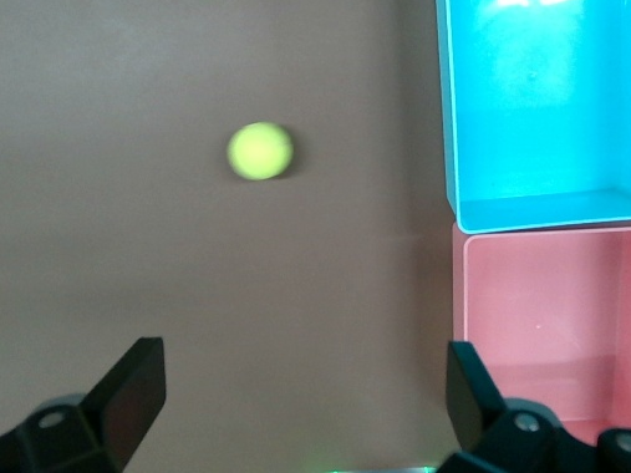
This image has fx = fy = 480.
(1) remaining fingertip advance to the ball?
Solution: About 0.397 meters.
(2) How far is the ball from the tool's pointing line, up or down, in the wrist camera image?
Solution: 0.046 meters up.
(3) My fingers vs the ball: how far apart, left to right?
Solution: 0.079 meters left.
